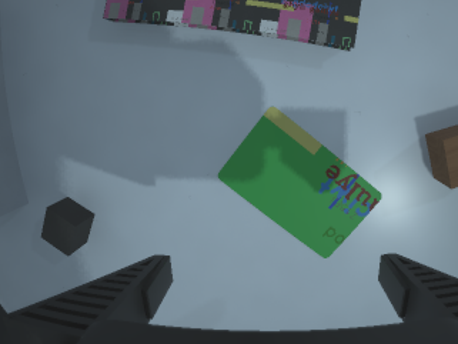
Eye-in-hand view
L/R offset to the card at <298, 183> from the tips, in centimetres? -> It comes to 1.4 cm to the right.
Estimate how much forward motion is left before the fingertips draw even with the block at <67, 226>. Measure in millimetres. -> Roughly 52 mm.
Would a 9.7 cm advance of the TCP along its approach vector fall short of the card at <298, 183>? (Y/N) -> N.
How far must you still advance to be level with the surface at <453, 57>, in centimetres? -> Approx. 6.2 cm.
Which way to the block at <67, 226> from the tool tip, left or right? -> Left for the block at <67, 226>.
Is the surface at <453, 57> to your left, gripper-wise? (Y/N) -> N.
